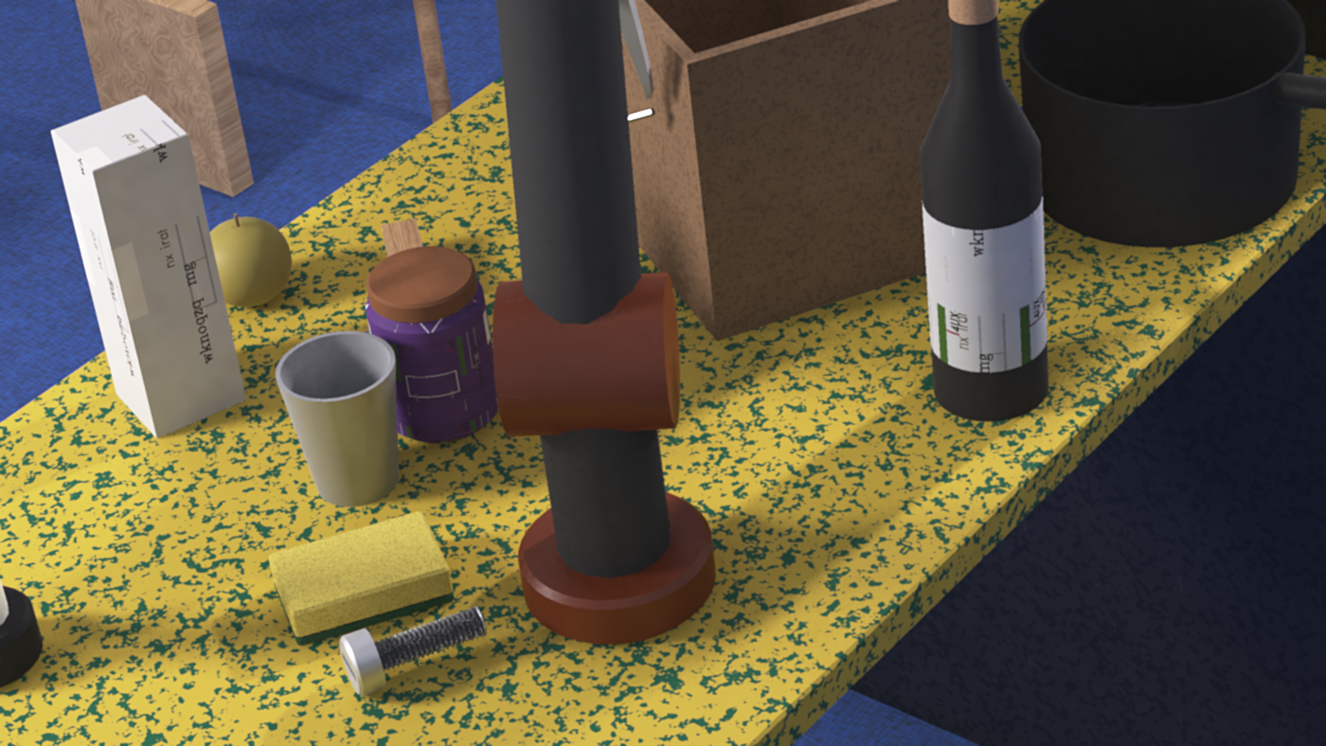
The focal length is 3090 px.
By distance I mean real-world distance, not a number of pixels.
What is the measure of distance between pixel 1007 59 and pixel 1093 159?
27.5 cm

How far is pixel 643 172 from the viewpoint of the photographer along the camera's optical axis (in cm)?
216.6

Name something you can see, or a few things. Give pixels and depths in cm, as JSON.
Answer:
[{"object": "sponge", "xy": [361, 577], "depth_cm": 190.9}, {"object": "bolt", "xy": [404, 648], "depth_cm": 185.4}]

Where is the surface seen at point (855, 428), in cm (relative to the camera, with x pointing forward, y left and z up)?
(202.9, -12.7, -3.6)

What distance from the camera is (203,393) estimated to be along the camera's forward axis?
210.1cm

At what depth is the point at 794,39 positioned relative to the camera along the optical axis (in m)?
2.02

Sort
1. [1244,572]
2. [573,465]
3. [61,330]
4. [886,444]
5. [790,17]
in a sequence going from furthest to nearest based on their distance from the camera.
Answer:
[61,330]
[1244,572]
[790,17]
[886,444]
[573,465]

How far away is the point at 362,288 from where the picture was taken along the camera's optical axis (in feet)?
7.30

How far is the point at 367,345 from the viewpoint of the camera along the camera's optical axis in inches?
79.09

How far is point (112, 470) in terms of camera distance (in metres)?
2.07

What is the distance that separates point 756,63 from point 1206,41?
42.6 centimetres

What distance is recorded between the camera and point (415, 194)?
232.2cm

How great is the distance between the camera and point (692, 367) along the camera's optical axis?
2.10 m

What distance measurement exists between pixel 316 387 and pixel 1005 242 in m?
0.46

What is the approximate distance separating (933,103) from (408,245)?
39.6 centimetres

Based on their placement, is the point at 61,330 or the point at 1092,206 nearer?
the point at 1092,206

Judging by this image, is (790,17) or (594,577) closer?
(594,577)

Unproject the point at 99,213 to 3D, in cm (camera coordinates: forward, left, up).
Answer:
(199.7, 36.4, 10.3)
